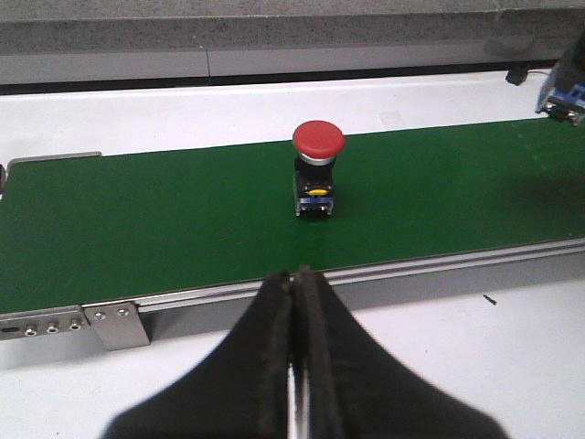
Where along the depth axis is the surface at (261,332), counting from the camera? 3.3 in
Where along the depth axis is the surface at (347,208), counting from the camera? 14.6 in
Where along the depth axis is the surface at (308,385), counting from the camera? 3.2 in
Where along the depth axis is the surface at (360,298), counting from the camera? 15.6 in
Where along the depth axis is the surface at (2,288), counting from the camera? 12.3 in
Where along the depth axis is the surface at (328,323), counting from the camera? 3.5 in
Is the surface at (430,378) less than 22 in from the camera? yes
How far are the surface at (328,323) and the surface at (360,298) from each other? 12.5 in
